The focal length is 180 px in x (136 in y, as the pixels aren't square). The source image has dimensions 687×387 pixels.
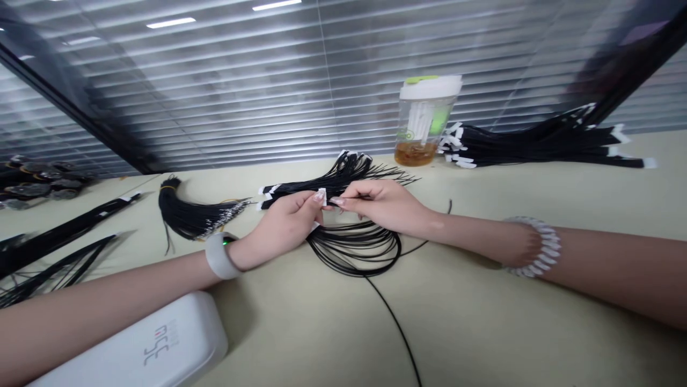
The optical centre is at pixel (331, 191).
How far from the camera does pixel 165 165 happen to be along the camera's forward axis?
516 mm

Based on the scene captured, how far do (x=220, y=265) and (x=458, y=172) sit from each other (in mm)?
387

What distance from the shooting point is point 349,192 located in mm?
207

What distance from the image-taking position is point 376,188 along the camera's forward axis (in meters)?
0.192

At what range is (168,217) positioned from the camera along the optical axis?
0.976ft

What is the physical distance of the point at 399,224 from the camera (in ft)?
0.572

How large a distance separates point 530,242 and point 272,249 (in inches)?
8.48

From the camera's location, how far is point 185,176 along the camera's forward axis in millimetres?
450

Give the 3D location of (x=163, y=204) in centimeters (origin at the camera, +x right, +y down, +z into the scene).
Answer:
(-30.8, 3.2, 32.2)

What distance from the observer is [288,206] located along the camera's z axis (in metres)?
0.188

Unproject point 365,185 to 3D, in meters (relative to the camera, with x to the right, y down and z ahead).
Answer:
(0.038, -0.009, 0.197)

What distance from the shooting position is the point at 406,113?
303mm

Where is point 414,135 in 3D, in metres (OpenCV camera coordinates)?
(0.149, -0.133, 0.314)

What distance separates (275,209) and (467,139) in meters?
0.367

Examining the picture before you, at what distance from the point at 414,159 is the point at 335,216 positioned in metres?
0.239

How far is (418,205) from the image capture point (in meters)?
0.180
